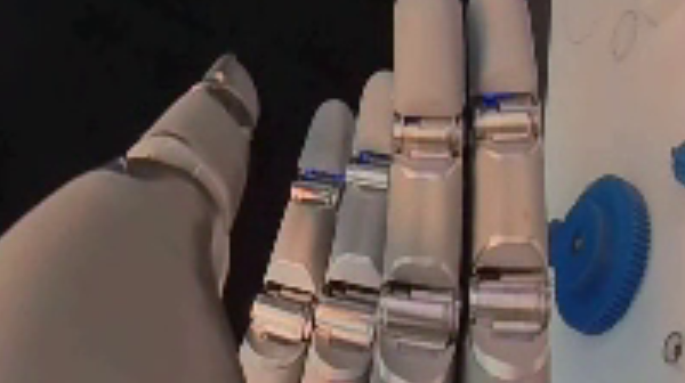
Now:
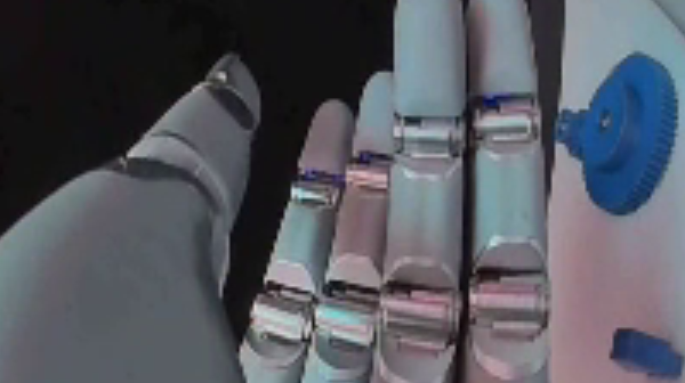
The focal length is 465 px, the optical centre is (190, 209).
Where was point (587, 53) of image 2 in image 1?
[565, 156]
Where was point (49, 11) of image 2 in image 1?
[36, 50]
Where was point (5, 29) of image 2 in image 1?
out of view
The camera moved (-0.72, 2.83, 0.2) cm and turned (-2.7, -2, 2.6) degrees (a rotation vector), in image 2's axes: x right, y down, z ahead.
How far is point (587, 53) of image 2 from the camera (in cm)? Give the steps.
Match in image 1: (565, 156)
Lens distortion: too large to triangulate
Depth ≈ 20.6 cm
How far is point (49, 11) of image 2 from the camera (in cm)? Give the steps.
Match in image 1: (36, 50)
Lens distortion: too large to triangulate
Depth ≈ 73.3 cm
